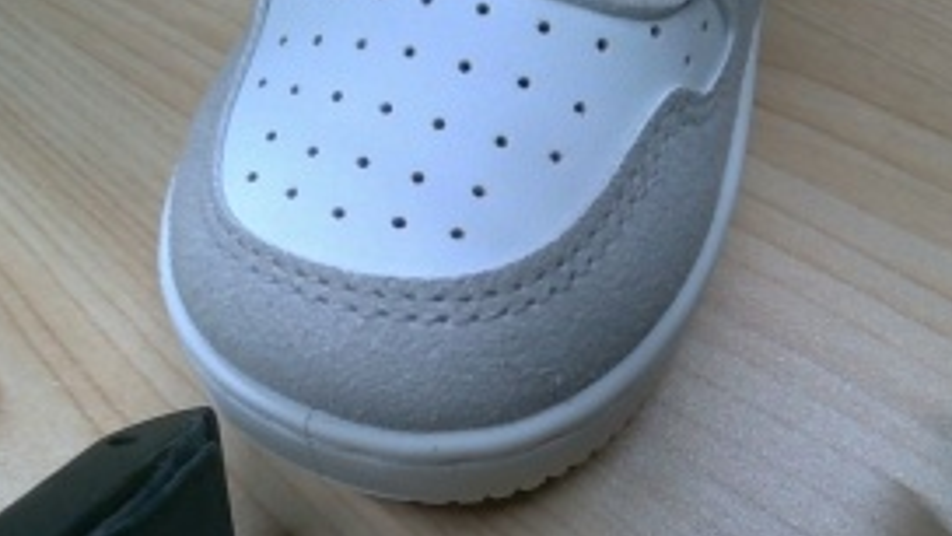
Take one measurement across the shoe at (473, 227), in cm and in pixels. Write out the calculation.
Real size ≈ 7.2 cm
Edge pixels: (162, 227), (726, 227)
Size in the image = 726 - 162 = 564 px
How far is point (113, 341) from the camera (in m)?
0.12
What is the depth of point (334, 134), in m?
0.09
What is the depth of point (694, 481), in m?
0.11
